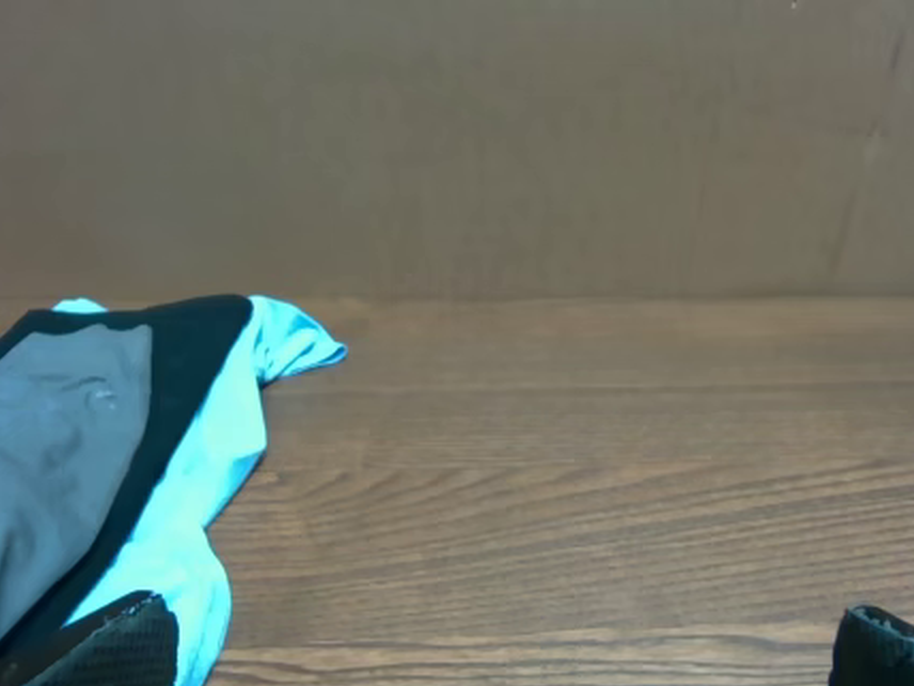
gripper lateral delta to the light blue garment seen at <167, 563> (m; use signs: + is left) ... 0.157
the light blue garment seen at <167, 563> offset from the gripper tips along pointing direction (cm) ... 17.8
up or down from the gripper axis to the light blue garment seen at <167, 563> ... down
